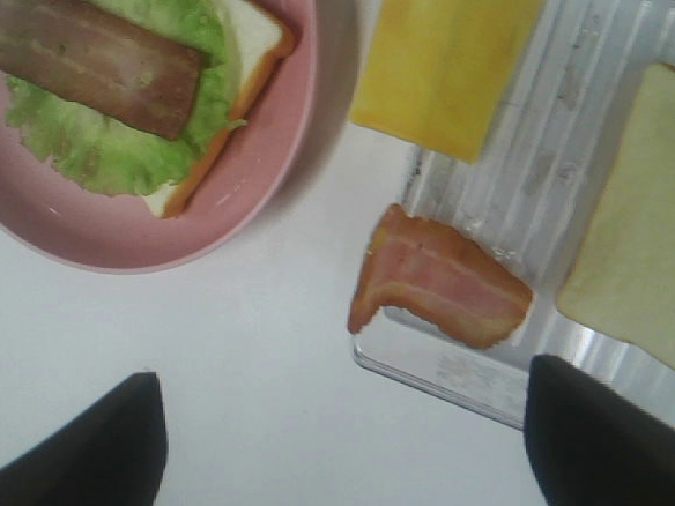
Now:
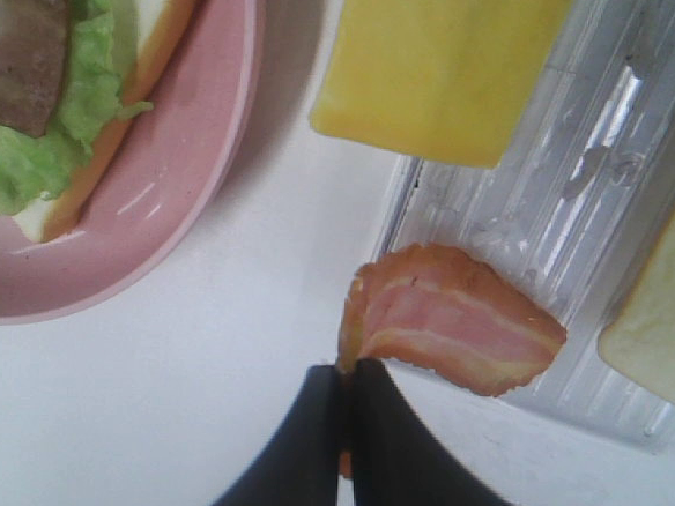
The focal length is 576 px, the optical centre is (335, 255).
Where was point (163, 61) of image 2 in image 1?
[254, 97]
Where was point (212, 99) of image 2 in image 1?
[284, 121]
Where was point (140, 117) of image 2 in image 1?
[235, 133]
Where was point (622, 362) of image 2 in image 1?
[569, 308]
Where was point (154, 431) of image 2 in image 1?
[219, 380]
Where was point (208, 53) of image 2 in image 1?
[284, 92]
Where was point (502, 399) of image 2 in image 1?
[488, 353]
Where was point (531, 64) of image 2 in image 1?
[491, 94]
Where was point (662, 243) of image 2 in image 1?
[592, 220]
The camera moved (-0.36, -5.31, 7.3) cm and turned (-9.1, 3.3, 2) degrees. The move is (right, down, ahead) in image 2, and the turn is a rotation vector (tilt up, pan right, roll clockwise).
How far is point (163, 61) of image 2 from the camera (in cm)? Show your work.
In image 1: (254, 97)
Lens distortion: small
Without the rotation = (254, 97) rotated by (9.1, -3.3, -2) degrees = (206, -5)
Shift in y = -5 − 61 = -66 px
Pixels from centre = -5 − 255 = -260 px
Depth = (focal length × move down − pixels from centre × move ahead) ÷ shift = (576 × (-5.31) − (-260) × 7.3) ÷ (-66) = (-3058.56 − (-1898)) ÷ (-66) = -1160.56 ÷ (-66) = 17.6 cm
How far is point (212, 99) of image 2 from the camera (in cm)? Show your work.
In image 1: (284, 121)
Lens distortion: small
Without the rotation = (284, 121) rotated by (9.1, -3.3, -2) degrees = (240, 21)
Shift in y = 21 − 99 = -78 px
Pixels from centre = 21 − 255 = -234 px
Depth = (focal length × move down − pixels from centre × move ahead) ÷ shift = (576 × (-5.31) − (-234) × 7.3) ÷ (-78) = (-3058.56 − (-1708.2)) ÷ (-78) = -1350.36 ÷ (-78) = 17.3 cm
